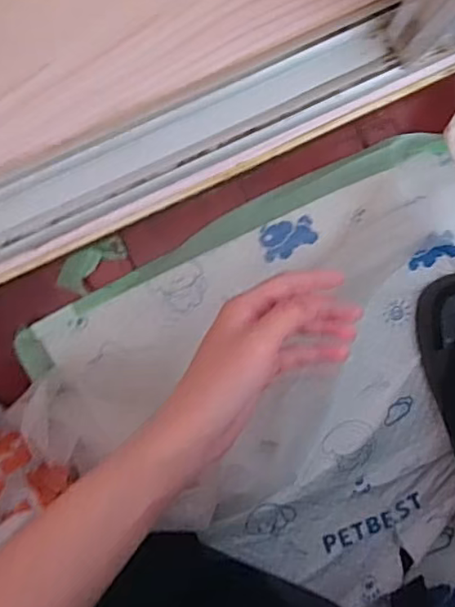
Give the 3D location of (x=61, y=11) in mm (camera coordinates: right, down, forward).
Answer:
(-122, -212, 414)

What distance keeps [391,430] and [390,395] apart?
0.109ft

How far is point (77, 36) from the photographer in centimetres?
41.9

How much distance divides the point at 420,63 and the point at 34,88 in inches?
11.28

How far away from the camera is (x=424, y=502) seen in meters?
0.568

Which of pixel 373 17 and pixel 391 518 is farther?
pixel 391 518

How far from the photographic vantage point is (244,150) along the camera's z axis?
42.8 centimetres

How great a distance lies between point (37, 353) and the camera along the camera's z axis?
0.570 meters

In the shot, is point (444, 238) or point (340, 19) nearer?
point (340, 19)

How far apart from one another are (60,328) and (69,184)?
0.165m

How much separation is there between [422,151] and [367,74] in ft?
0.380

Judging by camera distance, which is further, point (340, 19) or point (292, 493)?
point (292, 493)

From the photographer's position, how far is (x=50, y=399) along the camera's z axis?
52.6cm

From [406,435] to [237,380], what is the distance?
0.260 m

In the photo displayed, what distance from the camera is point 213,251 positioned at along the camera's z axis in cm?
54.2

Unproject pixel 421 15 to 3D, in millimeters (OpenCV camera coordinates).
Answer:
(140, -209, 377)

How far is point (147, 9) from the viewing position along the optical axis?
1.356ft

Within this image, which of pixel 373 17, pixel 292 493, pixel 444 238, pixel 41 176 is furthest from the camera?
pixel 292 493

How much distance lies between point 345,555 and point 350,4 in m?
0.490

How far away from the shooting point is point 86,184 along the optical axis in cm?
44.1

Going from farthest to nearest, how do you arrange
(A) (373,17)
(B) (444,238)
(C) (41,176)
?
(B) (444,238) → (C) (41,176) → (A) (373,17)

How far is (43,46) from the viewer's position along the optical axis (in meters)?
0.423

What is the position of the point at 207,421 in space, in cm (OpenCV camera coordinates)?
(-0.9, 6.3, 36.1)
